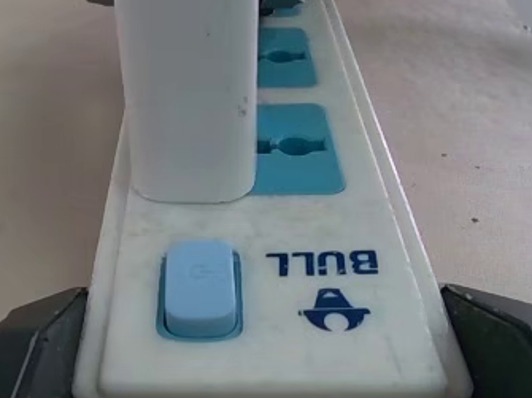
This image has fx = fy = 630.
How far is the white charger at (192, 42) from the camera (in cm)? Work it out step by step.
Actual size: about 2.1 cm
Edge pixels: (119, 42), (256, 42)
Size in the image = 256 - 119 = 137 px
Distance from the camera = focal length * actual size / size in the image = 630 * 2.1 / 137 = 9.7 cm
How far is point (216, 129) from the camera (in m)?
0.102
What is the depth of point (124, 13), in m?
0.091
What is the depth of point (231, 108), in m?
0.100
